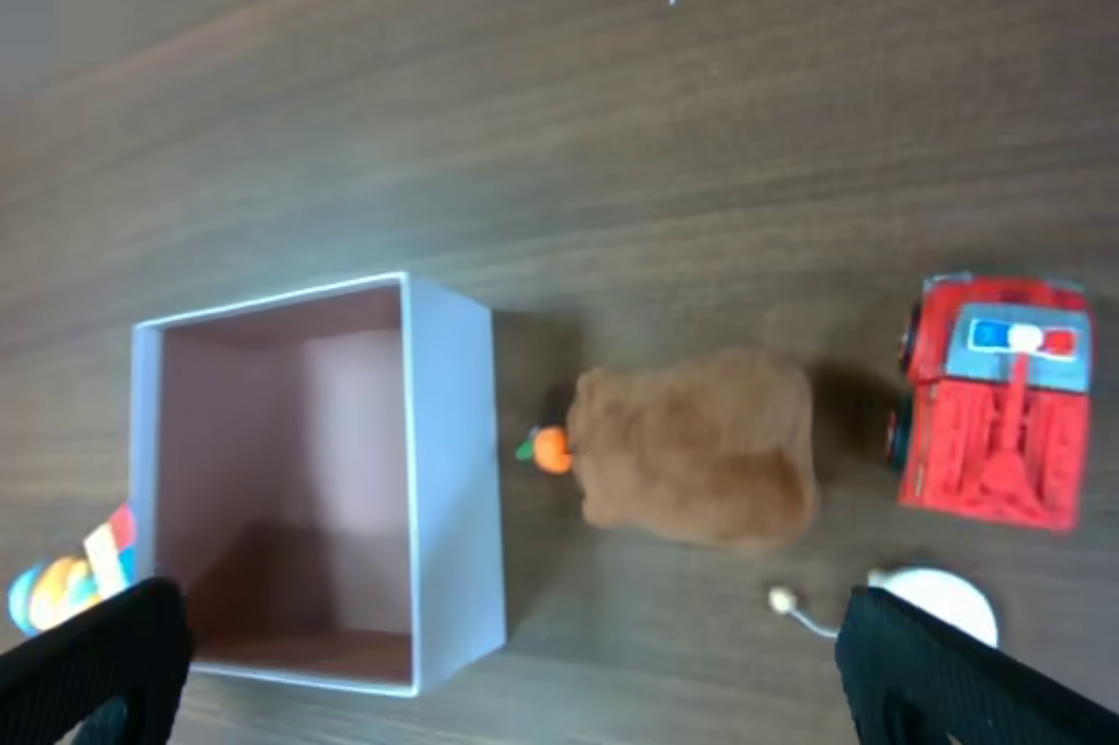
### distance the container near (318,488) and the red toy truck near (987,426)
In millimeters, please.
362 mm

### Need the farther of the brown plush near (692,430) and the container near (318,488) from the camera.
The container

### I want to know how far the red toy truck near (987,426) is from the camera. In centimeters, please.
23.5 cm

